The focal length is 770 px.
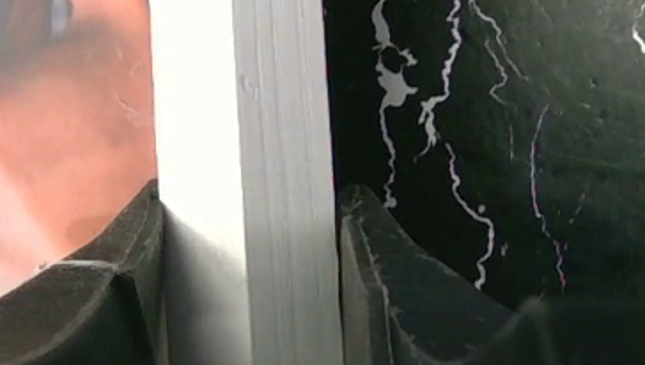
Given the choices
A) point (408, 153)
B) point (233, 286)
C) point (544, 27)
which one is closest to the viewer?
point (233, 286)

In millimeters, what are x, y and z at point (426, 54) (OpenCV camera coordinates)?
(26, -32, 190)

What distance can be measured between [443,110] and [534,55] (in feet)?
0.085

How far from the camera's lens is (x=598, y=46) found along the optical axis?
169 millimetres

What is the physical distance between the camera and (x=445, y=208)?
0.193m

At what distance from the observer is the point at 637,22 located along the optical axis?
164 mm

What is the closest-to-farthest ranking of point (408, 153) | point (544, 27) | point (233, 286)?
point (233, 286) → point (544, 27) → point (408, 153)

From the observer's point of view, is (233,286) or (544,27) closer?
(233,286)

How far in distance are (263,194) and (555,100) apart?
0.087 m

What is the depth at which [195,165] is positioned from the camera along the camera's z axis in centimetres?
12.2

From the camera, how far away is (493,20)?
7.09 inches

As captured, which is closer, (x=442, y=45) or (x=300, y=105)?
(x=300, y=105)

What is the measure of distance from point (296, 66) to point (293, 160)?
0.015 m

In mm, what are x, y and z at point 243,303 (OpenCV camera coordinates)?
(-12, 18, 117)

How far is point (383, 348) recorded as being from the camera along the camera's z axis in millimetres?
72

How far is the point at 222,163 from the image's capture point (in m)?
0.118

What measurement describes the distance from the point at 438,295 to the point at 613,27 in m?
0.102

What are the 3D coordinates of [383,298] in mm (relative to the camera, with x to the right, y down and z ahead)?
(7, 13, 90)

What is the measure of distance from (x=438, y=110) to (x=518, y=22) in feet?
0.095

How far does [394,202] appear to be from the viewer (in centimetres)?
20.1

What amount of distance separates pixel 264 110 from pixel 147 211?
0.025 m

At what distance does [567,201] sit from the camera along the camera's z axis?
0.178m

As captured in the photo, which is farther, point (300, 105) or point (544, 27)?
point (544, 27)
